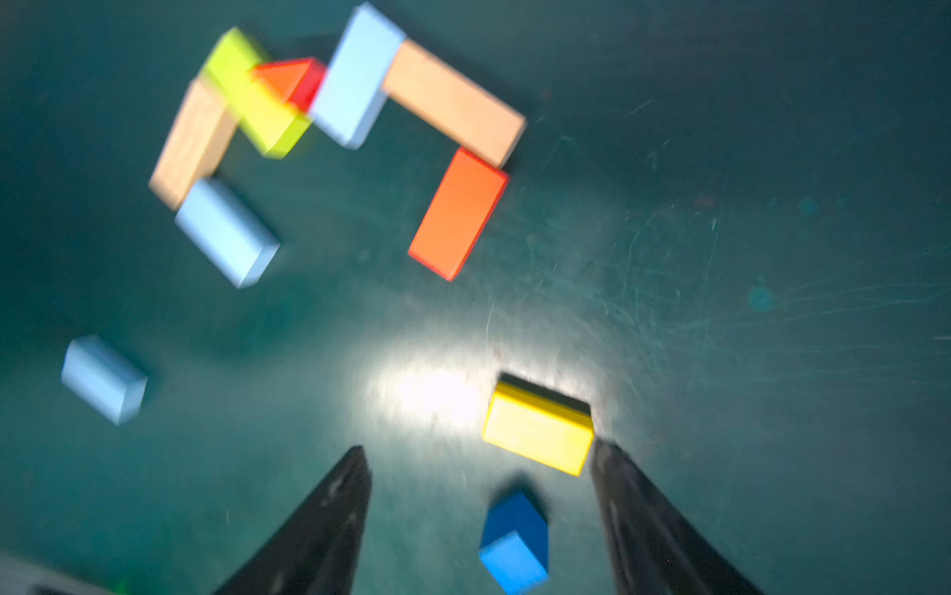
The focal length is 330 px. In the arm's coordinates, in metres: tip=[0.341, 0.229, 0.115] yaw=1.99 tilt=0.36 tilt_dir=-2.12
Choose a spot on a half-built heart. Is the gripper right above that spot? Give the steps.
Half-built heart: at (453, 103)
Where the gripper would land: (519, 349)
Error right in the image ≈ -0.036 m
Error up in the image ≈ 0.123 m
Image right, in the arm's axes = (cos(yaw), sin(yaw)) = (cos(1.99), sin(1.99)) = (-0.407, 0.913)
Image up, in the arm's axes = (-sin(yaw), cos(yaw)) = (-0.913, -0.407)
Move = error right · image right + error up · image up = -0.036 · (-0.407, 0.913) + 0.123 · (-0.913, -0.407) = (-0.098, -0.083) m
Goal = tip + move = (0.341, 0.229) + (-0.098, -0.083) = (0.243, 0.146) m
Distance to move = √((-0.098)² + (-0.083)²) = 0.128 m
Lined up (within 0.02 m)? 0.128 ≥ 0.02, so no
